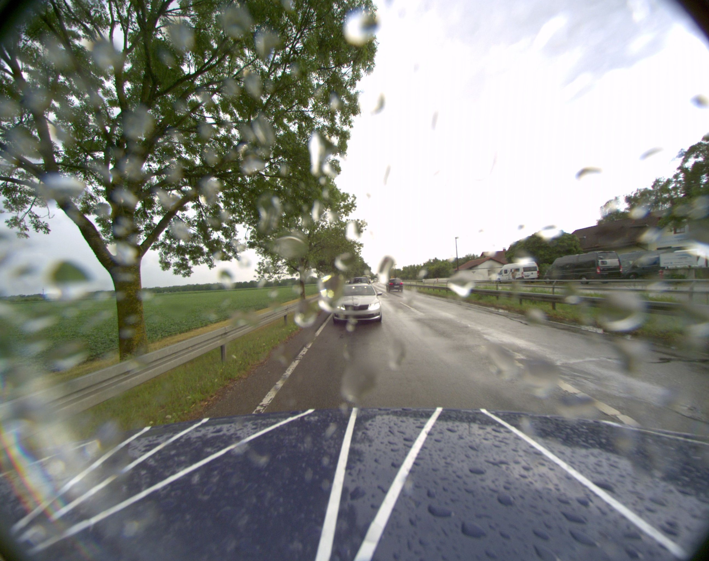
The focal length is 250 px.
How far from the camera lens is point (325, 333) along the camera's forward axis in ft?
26.1

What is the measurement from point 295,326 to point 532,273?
31.8 metres

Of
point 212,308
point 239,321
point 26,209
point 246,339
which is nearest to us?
point 246,339

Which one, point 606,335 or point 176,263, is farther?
point 176,263

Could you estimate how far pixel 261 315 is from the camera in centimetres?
2047

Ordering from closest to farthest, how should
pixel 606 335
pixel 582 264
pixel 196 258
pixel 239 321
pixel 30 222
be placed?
1. pixel 606 335
2. pixel 30 222
3. pixel 196 258
4. pixel 239 321
5. pixel 582 264

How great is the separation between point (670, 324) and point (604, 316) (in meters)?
1.35

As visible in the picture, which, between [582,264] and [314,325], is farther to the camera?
[582,264]

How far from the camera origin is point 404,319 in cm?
996

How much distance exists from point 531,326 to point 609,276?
1792cm

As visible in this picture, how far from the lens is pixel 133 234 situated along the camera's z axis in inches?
258

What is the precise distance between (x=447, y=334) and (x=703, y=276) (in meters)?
23.8

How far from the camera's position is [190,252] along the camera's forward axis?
1134 centimetres

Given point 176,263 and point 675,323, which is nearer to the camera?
point 675,323

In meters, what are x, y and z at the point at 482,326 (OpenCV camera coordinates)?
(4.14, 1.41, 8.10)

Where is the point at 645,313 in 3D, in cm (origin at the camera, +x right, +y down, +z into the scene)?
(746, 77, 642)

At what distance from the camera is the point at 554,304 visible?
9257mm

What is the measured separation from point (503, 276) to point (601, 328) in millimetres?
29802

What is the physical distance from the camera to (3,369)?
9241mm

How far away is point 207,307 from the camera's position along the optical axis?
101 ft

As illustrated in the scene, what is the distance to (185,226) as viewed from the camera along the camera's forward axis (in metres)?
11.0

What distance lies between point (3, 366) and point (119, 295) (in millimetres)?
8826

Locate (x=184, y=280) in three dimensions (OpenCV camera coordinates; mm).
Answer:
(-7705, -135, 11217)
